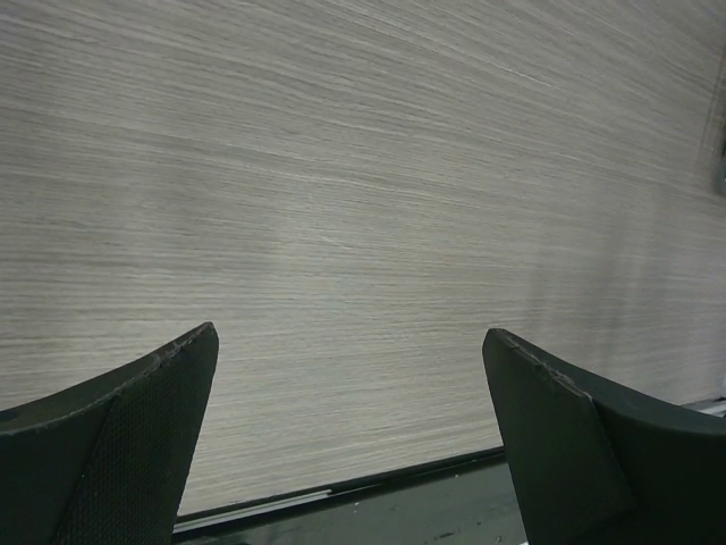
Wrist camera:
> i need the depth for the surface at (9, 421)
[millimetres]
68 mm.
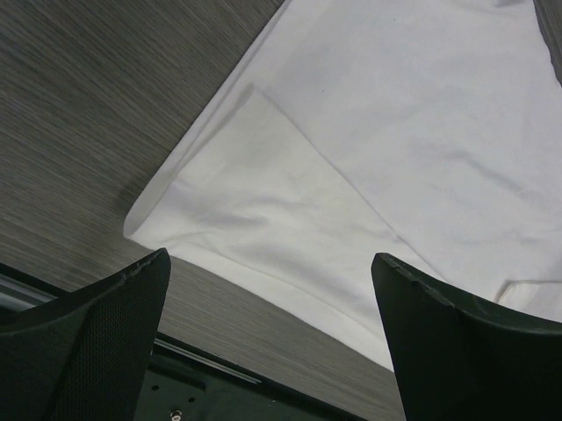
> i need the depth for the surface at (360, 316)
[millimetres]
367 mm.
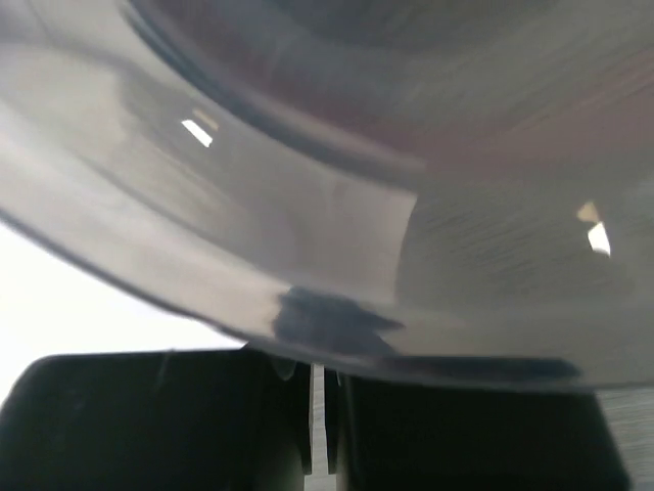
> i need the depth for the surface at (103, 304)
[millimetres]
184 mm.
